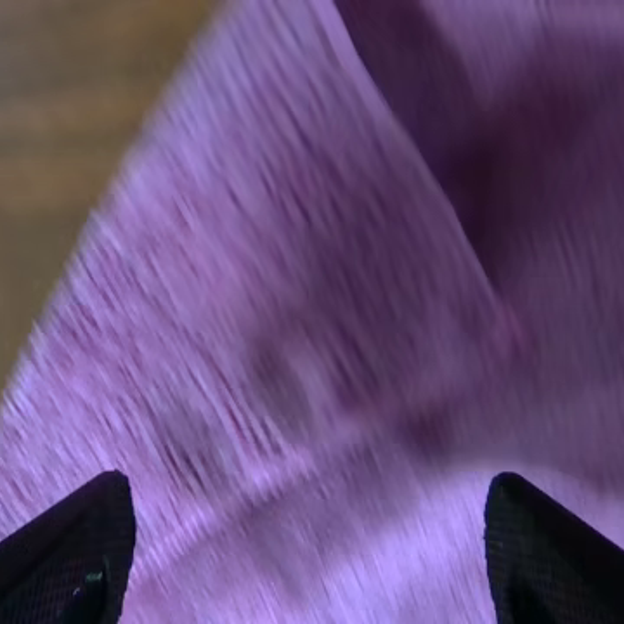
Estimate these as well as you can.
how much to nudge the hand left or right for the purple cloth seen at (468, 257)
0.033 m to the right
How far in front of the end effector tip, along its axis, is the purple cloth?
0.037 m
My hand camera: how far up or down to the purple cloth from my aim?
0.033 m up
